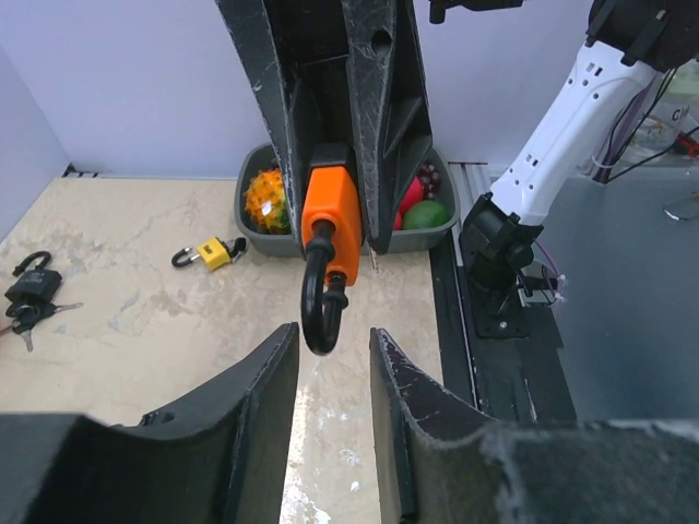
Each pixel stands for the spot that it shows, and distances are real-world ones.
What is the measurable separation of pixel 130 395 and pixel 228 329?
142 mm

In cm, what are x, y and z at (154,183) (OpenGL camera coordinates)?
(-37.9, 15.3, -79.5)

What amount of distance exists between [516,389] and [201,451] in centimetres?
53.0

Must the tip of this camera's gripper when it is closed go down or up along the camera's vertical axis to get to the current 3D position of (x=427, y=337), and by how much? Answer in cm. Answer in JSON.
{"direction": "down", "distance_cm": 7.4}

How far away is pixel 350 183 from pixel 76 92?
810mm

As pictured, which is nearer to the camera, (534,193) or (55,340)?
(534,193)

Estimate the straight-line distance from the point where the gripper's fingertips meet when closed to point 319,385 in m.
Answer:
0.405

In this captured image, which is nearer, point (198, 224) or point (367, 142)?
point (367, 142)

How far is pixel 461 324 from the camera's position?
592 millimetres

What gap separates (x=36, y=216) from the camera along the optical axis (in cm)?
73.5

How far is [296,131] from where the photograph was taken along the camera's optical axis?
0.177 metres

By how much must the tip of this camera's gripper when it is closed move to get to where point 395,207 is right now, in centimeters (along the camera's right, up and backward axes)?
(2.6, 5.0, -3.9)

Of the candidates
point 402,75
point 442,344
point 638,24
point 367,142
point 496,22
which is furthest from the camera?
point 496,22

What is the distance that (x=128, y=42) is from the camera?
0.681 meters

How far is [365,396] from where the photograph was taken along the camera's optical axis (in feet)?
1.711

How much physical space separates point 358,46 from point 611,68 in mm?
366

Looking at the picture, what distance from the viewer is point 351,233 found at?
15.6 centimetres

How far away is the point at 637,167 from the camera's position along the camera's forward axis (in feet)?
2.683

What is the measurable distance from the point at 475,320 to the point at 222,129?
56.8 cm

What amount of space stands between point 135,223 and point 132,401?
33.4cm

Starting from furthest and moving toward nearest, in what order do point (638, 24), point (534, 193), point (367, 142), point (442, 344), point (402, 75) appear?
point (442, 344) > point (534, 193) > point (638, 24) > point (402, 75) > point (367, 142)

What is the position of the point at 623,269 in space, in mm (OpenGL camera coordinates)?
(411, -6, -651)

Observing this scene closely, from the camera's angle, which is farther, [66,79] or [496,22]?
[66,79]

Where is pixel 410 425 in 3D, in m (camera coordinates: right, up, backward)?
(0.009, -0.027, -0.071)

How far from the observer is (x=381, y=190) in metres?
0.171

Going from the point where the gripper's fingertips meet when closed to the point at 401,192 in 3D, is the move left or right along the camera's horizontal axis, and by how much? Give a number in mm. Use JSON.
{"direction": "right", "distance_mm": 29}

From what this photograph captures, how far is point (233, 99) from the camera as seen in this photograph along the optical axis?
748 millimetres
